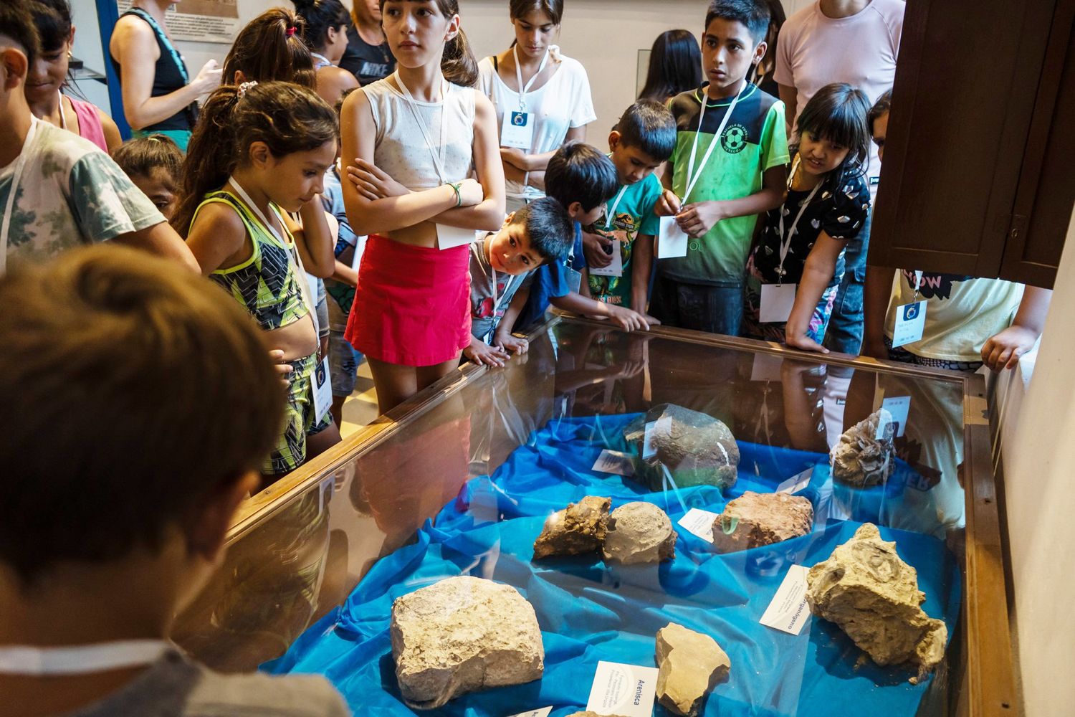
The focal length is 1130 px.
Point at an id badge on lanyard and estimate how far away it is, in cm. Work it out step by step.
Position in the image: (668, 226)
Edges: (663, 258), (745, 82)
Size in pixels = sqrt((745 - 663)^2 + (258 - 82)^2) = 194 px
Physical size: about 43.0 cm
Depth = focal length * physical size / size in pixels = 1130 * 43.0 / 194 = 250.5 cm
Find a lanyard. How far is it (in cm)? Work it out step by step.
Position in the image: (282, 241)
Edges: (232, 176), (318, 348)
Size in pixels = sqrt((318 - 232)^2 + (348 - 176)^2) = 192 px
Physical size: about 32.6 cm
Depth = focal length * physical size / size in pixels = 1130 * 32.6 / 192 = 191.9 cm
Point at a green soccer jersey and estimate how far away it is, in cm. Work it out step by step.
Position in the image: (724, 176)
Edges: (704, 284), (749, 84)
Size in pixels = sqrt((749 - 704)^2 + (284 - 84)^2) = 205 px
Physical size: about 46.1 cm
Depth = focal length * physical size / size in pixels = 1130 * 46.1 / 205 = 254.1 cm
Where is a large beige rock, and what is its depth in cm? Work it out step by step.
Position in the image: (877, 602)
Edges: (832, 551), (934, 667)
Size in pixels = sqrt((934 - 832)^2 + (667 - 551)^2) = 154 px
Physical size: about 21.8 cm
Depth = focal length * physical size / size in pixels = 1130 * 21.8 / 154 = 160.0 cm
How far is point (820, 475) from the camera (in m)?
1.98
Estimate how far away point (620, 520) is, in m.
1.79
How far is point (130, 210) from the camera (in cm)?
153.2
